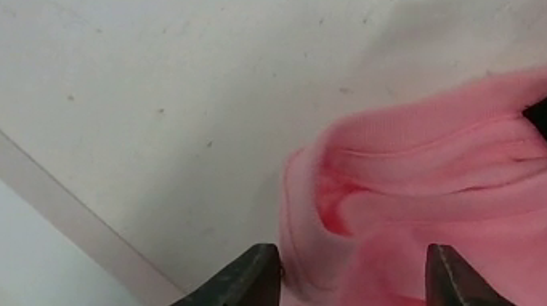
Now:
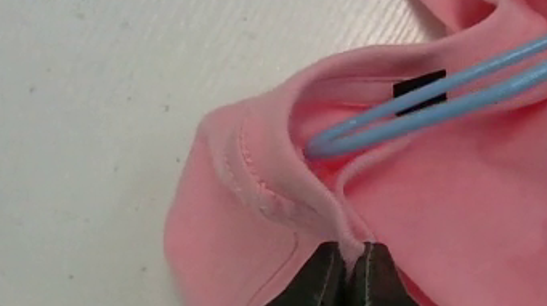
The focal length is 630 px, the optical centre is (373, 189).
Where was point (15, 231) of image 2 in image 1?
[6, 23]
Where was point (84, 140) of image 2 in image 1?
out of view
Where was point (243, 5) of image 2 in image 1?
out of view
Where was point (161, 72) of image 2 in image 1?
out of view
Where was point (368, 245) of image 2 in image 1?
moved
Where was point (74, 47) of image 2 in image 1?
out of view
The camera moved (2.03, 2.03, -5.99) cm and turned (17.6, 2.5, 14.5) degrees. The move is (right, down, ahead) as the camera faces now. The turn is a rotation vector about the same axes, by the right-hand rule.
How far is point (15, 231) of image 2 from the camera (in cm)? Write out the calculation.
In image 1: (6, 23)
Lens distortion: small
Without the rotation = (6, 23) rotated by (-17.6, -2.5, -14.5) degrees = (-34, 318)
Disparity in y = 318 − 231 = 87 px
Pixels from centre = 318 − 189 = 129 px
Depth = (focal length × move down − pixels from centre × move ahead) ÷ disparity = (630 × 2.03 − 129 × (-5.99)) ÷ 87 = (1278.9 − (-772.71)) ÷ 87 = 2051.61 ÷ 87 = 23.6 cm
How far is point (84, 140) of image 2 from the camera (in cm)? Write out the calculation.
In image 1: out of view, so can't triangulate
Depth by eye ≈ 24.5 cm
